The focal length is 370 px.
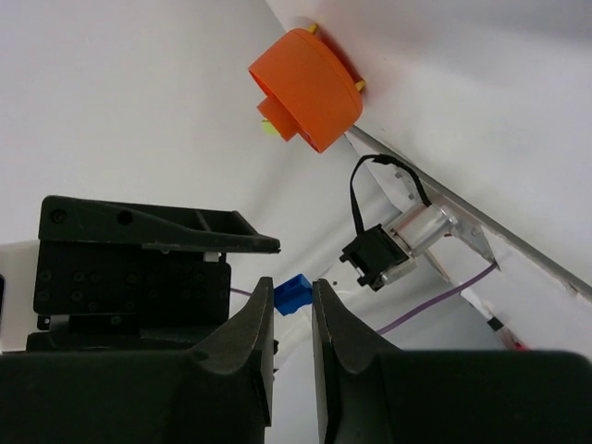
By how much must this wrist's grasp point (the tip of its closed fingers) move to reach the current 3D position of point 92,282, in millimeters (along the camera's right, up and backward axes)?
(-108, -8, -42)

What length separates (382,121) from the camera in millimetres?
502

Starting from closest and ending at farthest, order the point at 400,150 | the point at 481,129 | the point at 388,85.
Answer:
1. the point at 481,129
2. the point at 388,85
3. the point at 400,150

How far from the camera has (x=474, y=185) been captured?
38.7 cm

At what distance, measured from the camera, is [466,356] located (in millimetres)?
33

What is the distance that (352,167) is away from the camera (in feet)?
2.898

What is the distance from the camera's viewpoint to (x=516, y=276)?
0.473 metres

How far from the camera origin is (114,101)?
63.7cm

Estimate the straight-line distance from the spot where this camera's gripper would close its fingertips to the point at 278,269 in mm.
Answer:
827

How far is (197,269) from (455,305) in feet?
3.247

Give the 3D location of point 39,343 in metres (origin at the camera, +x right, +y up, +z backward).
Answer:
(-0.127, -0.056, -0.173)

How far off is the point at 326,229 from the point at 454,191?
0.511 m

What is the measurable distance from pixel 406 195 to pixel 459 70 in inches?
17.62

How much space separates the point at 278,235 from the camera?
906mm

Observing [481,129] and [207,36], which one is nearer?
[481,129]

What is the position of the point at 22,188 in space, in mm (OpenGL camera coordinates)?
(-513, 70, -658)

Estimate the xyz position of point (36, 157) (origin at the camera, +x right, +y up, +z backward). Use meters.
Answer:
(-0.474, 0.123, -0.641)

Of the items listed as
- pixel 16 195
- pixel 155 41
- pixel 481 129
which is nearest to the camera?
pixel 481 129

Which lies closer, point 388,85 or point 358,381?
point 358,381

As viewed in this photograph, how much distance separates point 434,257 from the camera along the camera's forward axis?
0.927 m

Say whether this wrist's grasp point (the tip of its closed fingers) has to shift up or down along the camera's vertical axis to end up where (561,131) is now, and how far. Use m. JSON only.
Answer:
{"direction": "up", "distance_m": 0.077}

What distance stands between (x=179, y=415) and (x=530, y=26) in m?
0.217

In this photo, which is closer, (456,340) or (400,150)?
(400,150)

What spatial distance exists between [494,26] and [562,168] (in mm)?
104

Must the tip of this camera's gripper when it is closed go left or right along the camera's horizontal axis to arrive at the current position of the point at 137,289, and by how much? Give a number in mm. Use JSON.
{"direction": "left", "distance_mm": 89}

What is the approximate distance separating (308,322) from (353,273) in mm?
101

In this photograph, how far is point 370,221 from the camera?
96.4 centimetres
